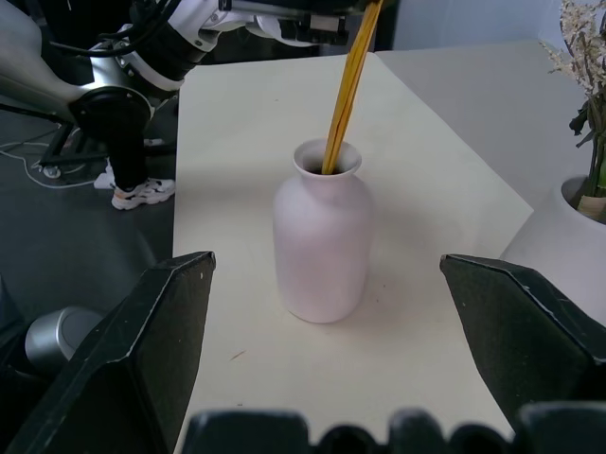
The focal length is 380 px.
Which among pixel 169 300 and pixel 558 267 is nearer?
pixel 169 300

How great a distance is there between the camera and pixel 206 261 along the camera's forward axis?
0.325 feet

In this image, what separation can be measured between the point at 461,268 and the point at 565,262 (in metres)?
0.176

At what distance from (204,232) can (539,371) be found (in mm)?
347

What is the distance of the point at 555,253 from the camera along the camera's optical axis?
227 mm

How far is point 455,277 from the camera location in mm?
97

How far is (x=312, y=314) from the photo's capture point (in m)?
0.292

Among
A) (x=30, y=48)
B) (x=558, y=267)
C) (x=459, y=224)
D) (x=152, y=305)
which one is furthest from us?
(x=459, y=224)

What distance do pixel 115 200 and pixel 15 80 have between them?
53.39 inches

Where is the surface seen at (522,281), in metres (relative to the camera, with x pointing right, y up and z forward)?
(0.044, -0.011, 0.073)

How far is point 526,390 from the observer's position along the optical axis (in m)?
0.070

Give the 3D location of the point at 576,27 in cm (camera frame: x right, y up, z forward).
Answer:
(15.7, 11.2, 21.0)

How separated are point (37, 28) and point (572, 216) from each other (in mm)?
411

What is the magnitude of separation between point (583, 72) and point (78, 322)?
49.3cm

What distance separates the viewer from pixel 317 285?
0.269 metres

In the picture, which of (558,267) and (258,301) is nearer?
(558,267)

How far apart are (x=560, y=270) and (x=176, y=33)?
1.085 feet

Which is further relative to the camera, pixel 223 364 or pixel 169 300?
pixel 223 364

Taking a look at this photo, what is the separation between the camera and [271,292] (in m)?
0.326

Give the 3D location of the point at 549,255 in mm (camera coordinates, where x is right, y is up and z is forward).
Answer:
(156, -19, 230)

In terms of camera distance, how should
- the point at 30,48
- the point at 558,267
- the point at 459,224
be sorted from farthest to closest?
1. the point at 459,224
2. the point at 30,48
3. the point at 558,267

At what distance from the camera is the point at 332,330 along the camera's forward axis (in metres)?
0.300

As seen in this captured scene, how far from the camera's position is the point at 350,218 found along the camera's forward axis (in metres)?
0.240
